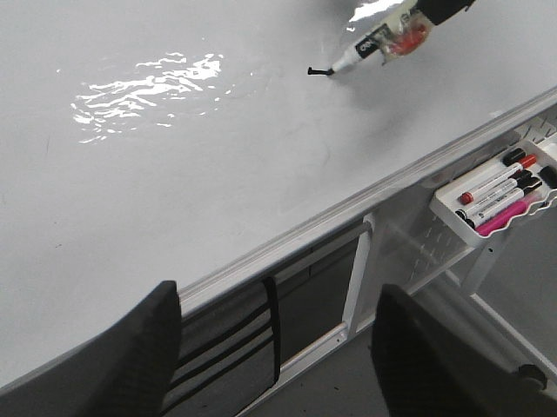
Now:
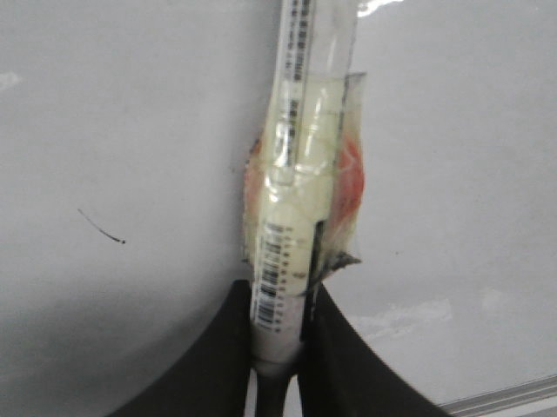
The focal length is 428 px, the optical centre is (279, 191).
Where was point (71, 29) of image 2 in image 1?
out of view
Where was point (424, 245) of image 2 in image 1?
[116, 216]
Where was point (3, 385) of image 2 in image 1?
out of view
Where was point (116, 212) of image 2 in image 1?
out of view
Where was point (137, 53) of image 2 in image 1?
out of view
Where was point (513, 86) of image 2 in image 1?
[131, 140]
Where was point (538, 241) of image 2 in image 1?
[173, 203]
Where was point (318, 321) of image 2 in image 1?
on the gripper
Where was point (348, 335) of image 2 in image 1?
on the gripper
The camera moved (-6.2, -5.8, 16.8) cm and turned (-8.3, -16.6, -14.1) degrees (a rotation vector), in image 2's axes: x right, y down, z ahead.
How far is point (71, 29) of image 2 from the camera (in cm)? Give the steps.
In image 1: out of view, so can't triangulate
Estimated depth: about 9.9 cm
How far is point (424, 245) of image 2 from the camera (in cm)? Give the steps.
In image 1: (116, 216)
Lens distortion: small
With the camera's turn undone = (116, 216) rotated by (8.3, 16.6, 14.1) degrees = (252, 131)
Disparity in x = 252 - 424 = -172 px
Pixels from centre = 252 - 279 = -27 px
Depth = (focal length * move right - pixels from centre * move ahead) / disparity = (428 * (-6.2) - (-27) * 16.8) / (-172) = (-2653.6 - (-453.6)) / (-172) = -2200 / (-172) = 12.8 cm
